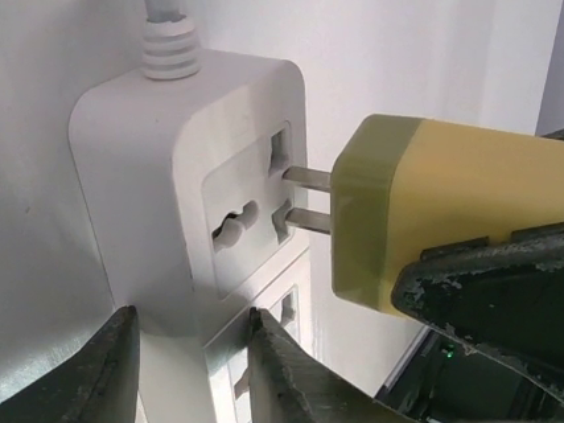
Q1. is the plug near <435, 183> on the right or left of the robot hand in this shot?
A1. Right.

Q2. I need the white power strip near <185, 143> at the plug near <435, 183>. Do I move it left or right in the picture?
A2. Right.

